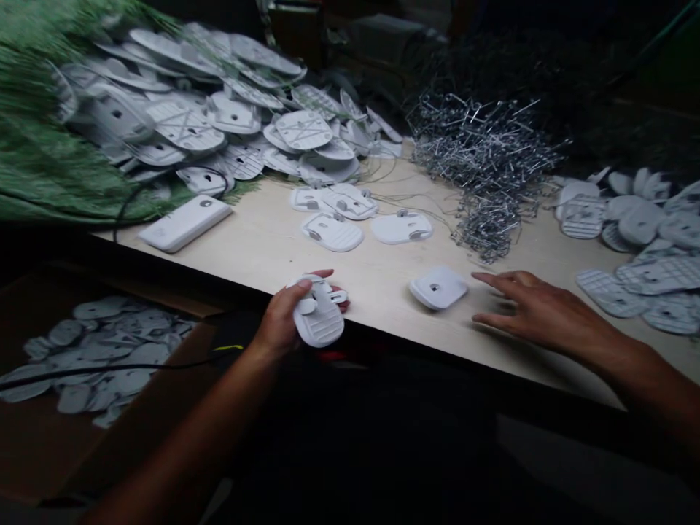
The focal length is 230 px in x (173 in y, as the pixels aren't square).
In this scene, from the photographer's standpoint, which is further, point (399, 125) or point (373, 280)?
point (399, 125)

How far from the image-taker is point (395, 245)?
44.1 centimetres

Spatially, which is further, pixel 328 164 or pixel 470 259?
pixel 328 164

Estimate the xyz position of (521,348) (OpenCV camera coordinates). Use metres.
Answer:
(0.278, 0.184, 0.354)

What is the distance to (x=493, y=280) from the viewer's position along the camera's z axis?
0.994ft

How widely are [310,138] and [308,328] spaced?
43.6cm

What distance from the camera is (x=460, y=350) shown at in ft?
1.151

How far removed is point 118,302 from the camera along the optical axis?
0.981 m

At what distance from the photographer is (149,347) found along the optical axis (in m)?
0.895

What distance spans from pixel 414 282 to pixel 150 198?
1.658 ft

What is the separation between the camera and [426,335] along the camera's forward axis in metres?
0.361

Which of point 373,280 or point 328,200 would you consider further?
point 328,200

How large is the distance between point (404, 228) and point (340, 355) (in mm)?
731

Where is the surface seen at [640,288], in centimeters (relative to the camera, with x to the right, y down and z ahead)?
(52.8, 6.4, 38.0)

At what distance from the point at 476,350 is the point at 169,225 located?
578 millimetres

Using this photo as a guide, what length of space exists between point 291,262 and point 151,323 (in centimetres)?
87.9

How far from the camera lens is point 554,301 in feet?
0.792

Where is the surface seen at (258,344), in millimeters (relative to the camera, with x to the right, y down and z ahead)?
(-104, 126, 274)

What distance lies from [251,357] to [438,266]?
33.6 centimetres

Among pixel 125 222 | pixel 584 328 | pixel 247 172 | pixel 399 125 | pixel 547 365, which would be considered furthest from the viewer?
pixel 399 125

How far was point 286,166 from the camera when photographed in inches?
18.88

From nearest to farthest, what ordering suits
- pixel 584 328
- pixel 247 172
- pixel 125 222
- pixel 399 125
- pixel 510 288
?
1. pixel 584 328
2. pixel 510 288
3. pixel 125 222
4. pixel 247 172
5. pixel 399 125

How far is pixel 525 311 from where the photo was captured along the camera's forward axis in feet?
0.838
